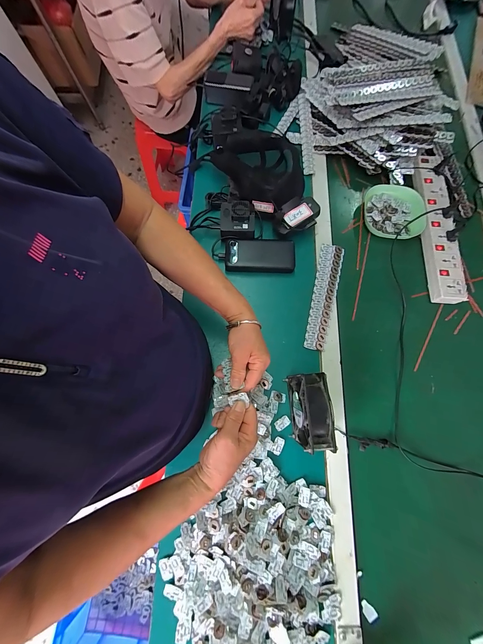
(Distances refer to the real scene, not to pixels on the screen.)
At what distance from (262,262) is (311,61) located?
2.198 feet

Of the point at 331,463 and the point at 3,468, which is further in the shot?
the point at 331,463

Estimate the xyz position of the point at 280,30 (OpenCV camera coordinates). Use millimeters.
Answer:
(114, -861, 720)

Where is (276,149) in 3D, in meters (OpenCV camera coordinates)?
(0.080, -0.391, 0.552)

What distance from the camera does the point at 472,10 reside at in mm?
733

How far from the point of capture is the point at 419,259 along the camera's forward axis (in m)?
0.561

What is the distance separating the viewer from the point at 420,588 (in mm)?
422

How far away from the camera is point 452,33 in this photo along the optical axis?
724mm

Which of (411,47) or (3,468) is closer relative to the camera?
(3,468)

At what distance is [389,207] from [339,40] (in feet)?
1.895

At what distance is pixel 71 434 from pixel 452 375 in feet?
2.104

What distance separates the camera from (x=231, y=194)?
0.562 m

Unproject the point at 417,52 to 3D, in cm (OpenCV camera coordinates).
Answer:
(45.7, -69.7, 63.1)

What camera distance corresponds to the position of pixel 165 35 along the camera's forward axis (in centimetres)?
79.6

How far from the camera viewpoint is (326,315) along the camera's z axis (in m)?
0.526

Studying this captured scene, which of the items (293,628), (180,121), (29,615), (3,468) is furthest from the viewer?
(180,121)

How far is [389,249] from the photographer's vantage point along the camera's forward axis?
58.0cm

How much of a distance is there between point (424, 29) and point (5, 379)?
1.303 m

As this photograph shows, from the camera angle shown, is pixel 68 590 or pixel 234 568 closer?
pixel 68 590

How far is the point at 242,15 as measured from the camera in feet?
2.054

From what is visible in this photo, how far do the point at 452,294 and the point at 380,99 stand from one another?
49.1 cm

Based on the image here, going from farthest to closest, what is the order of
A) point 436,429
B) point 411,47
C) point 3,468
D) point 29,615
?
1. point 411,47
2. point 436,429
3. point 29,615
4. point 3,468

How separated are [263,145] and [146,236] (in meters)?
0.409
